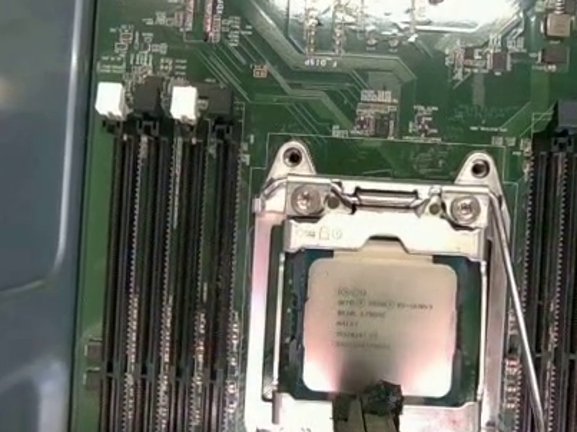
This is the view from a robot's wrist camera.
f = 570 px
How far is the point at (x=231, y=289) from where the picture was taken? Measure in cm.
The depth at the point at (x=231, y=289) is 17.3 cm.
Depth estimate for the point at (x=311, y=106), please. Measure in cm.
From where the picture was taken, the point at (x=311, y=106) is about 17.1 cm away.
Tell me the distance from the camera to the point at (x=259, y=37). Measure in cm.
The point at (x=259, y=37) has a depth from the camera of 17.1 cm.
